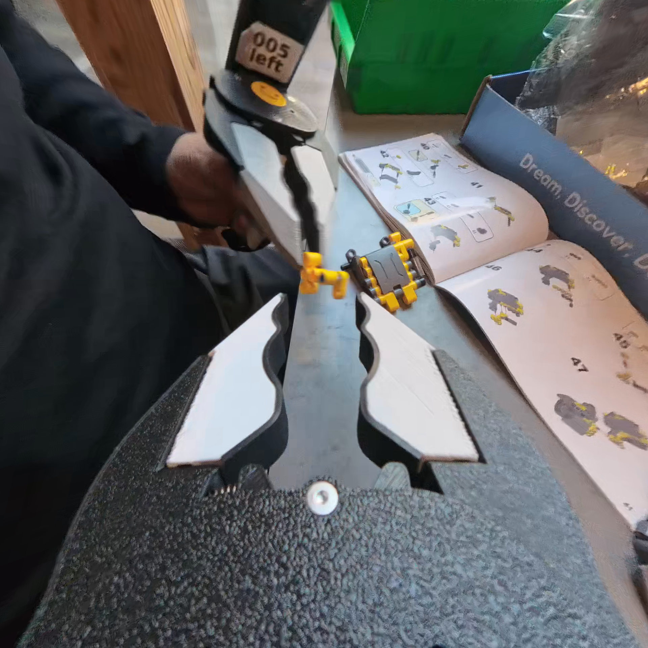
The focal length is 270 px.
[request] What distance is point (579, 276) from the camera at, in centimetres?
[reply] Approximately 21.7 centimetres.
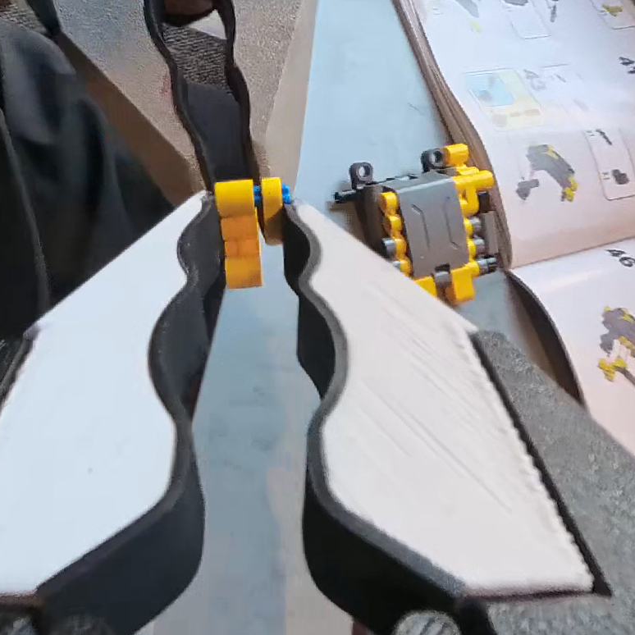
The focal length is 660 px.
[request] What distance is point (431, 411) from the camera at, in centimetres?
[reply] Approximately 8.6 centimetres.
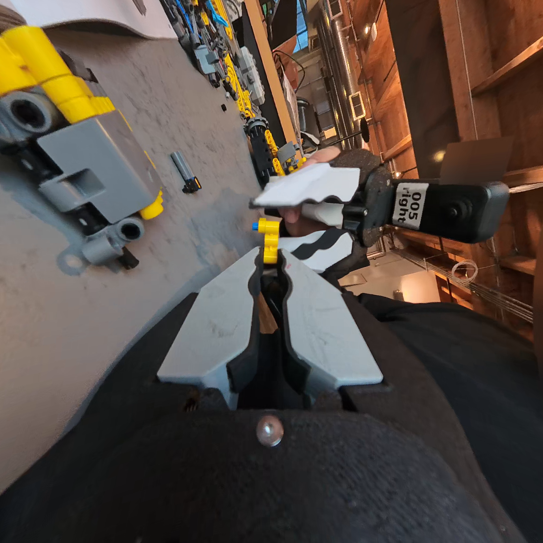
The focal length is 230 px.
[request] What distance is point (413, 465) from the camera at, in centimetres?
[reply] Approximately 4.5 centimetres.
